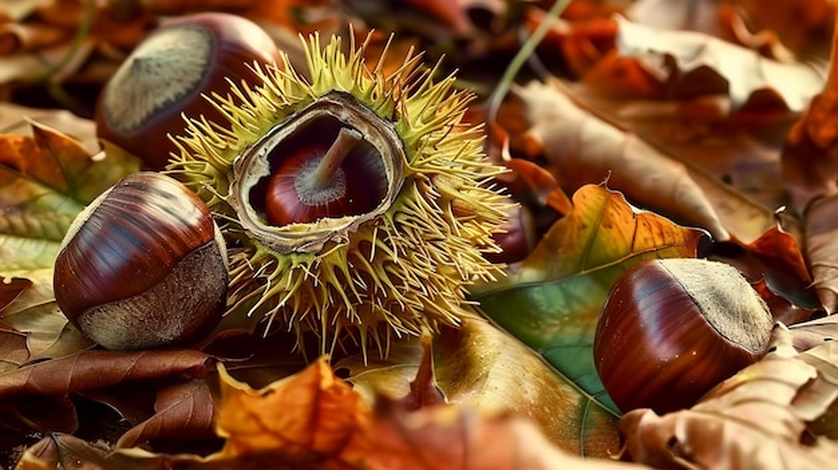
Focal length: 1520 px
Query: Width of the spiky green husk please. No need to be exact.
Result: 2 inches
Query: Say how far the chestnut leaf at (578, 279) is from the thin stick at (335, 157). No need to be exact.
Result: 2 inches
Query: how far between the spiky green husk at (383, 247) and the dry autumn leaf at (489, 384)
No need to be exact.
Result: 1 inch
